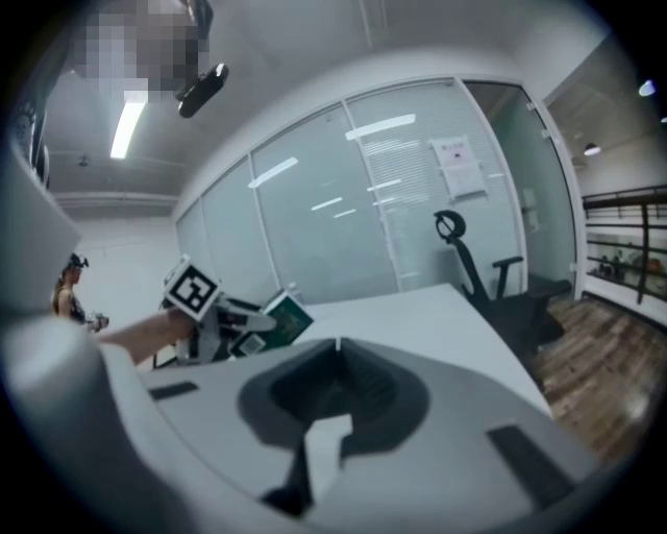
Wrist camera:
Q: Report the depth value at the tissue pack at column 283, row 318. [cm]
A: Estimated at 27.6 centimeters.
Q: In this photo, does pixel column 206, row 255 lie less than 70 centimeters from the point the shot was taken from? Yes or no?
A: no
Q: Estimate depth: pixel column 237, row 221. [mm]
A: Maybe 1555 millimeters.
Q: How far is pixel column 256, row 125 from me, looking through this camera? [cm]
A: The depth is 132.1 centimeters.
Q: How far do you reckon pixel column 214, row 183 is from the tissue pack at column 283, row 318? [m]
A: roughly 2.317 meters
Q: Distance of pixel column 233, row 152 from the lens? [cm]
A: Somewhere near 146.7 centimeters.
